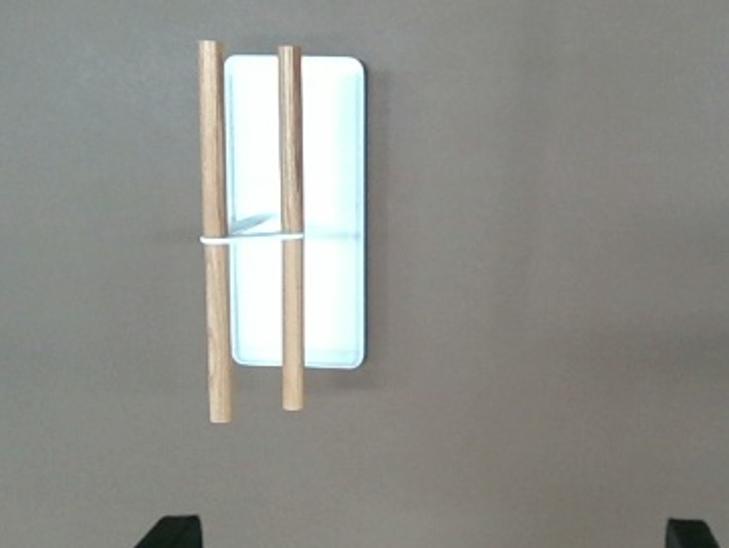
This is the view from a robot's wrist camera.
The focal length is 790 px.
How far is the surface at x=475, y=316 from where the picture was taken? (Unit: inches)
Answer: Seen from the camera, the surface at x=475, y=316 lies at a depth of 24.2 inches.
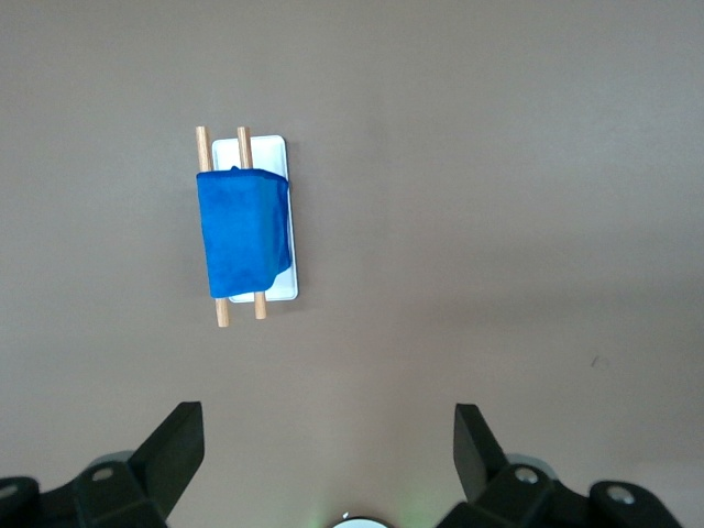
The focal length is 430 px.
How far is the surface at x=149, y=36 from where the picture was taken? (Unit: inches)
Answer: Seen from the camera, the surface at x=149, y=36 lies at a depth of 23.7 inches.
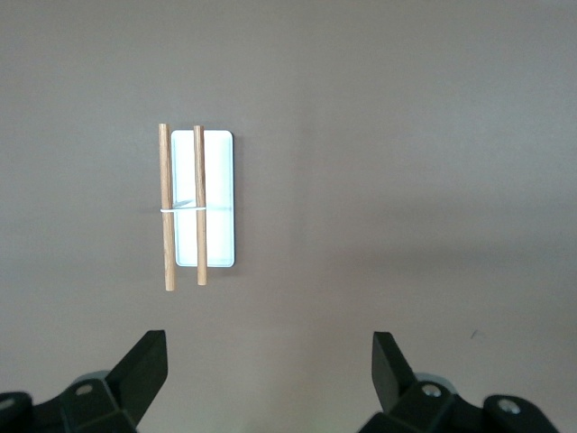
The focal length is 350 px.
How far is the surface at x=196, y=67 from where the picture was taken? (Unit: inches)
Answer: Seen from the camera, the surface at x=196, y=67 lies at a depth of 23.3 inches.
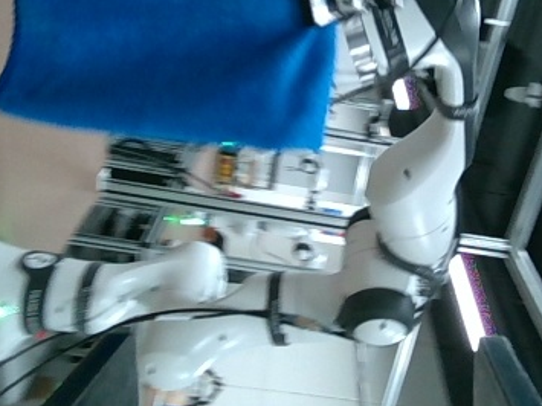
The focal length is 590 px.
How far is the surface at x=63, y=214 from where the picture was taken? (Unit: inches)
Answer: Seen from the camera, the surface at x=63, y=214 lies at a depth of 53.2 inches.
